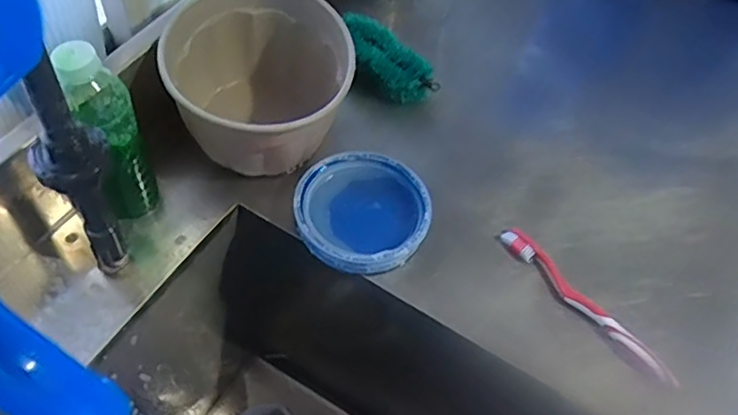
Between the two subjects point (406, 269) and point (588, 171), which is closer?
point (406, 269)

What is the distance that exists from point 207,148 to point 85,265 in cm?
15.7

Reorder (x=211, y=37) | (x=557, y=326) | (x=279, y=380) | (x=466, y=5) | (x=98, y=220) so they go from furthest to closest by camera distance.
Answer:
(x=466, y=5), (x=279, y=380), (x=211, y=37), (x=557, y=326), (x=98, y=220)

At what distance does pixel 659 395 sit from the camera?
51.0cm

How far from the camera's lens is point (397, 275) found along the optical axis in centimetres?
55.0

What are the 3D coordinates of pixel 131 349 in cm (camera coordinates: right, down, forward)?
(-20.8, 12.5, 52.8)

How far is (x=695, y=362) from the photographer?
0.533 m

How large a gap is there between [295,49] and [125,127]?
20.7 cm

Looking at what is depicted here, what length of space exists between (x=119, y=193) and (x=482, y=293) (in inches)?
13.05

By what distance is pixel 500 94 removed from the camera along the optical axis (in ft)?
3.240

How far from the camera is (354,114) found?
2.244ft

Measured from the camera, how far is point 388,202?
587 millimetres

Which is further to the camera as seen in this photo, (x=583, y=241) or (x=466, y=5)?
(x=466, y=5)

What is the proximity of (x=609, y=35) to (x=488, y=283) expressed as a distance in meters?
0.525

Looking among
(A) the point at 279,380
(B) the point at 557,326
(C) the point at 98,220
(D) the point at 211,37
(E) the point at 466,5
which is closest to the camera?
(C) the point at 98,220

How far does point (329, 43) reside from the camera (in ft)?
1.966

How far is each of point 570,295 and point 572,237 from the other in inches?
2.61

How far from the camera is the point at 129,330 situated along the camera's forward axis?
0.515 m

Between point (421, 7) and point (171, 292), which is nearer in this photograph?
point (171, 292)

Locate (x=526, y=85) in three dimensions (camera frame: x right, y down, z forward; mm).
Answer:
(243, -189, 983)

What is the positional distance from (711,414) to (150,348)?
0.479 metres

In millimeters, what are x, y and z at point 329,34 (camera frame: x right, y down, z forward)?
(-38, -164, 593)

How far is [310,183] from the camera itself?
0.565m
